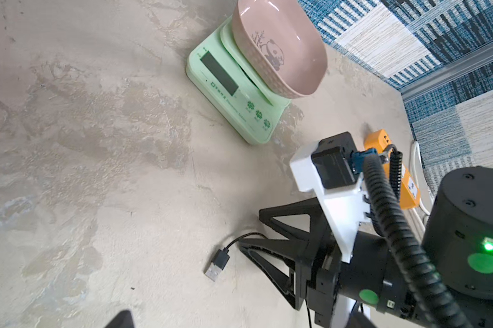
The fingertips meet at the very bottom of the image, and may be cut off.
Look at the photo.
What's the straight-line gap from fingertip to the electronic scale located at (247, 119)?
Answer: Around 0.257 m.
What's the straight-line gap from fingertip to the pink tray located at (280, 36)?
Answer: Around 0.356 m.
